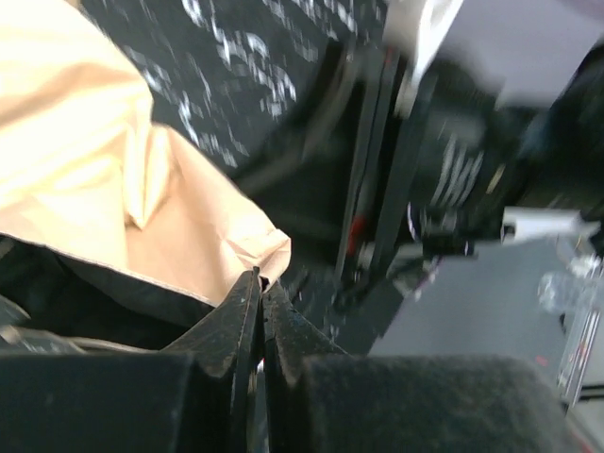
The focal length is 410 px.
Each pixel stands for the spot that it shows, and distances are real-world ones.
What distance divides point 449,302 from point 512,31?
1.182ft

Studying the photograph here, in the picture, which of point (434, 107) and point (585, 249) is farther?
point (585, 249)

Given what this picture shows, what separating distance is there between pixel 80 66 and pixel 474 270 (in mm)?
573

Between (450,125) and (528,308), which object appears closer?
(450,125)

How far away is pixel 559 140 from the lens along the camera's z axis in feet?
0.59

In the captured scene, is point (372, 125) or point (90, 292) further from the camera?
point (90, 292)

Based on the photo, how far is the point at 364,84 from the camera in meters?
0.16

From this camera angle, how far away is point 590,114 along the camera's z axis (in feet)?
0.53

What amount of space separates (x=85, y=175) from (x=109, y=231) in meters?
0.03

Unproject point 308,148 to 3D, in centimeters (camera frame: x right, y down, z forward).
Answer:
(0.2, -3.3, 17.6)

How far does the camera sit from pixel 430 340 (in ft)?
1.79

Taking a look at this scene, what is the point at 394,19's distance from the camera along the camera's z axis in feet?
0.57

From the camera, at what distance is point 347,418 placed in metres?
0.03

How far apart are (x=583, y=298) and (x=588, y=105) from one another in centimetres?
61.5

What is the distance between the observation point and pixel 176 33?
380mm

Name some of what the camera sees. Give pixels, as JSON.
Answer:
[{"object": "tan canopy", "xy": [185, 226]}]

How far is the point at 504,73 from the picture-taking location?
593mm

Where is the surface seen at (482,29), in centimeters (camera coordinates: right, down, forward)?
(23.7, -26.0, 55.9)
